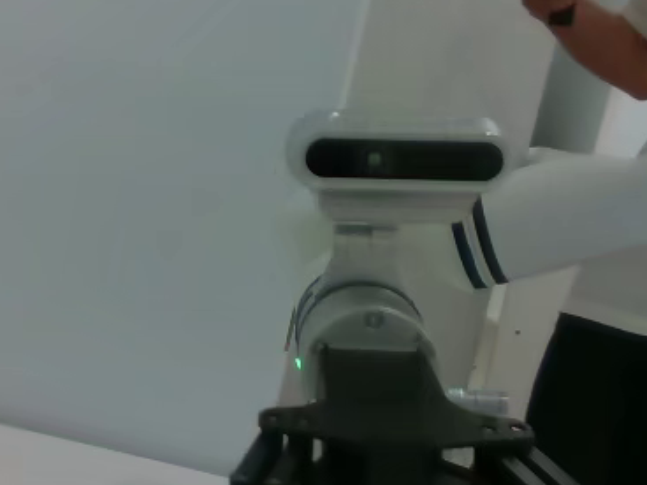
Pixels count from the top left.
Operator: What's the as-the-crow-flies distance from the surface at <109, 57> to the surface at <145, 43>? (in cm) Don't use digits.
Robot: three centimetres
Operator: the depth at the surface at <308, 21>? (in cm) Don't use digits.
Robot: eighty-eight centimetres
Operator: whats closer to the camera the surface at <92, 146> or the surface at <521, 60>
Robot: the surface at <92, 146>
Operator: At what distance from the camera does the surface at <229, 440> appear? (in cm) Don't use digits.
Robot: ninety centimetres
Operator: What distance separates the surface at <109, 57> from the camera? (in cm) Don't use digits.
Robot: eighty-eight centimetres
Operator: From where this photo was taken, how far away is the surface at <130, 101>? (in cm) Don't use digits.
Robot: eighty-eight centimetres
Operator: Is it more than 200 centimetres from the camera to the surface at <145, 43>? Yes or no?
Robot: no
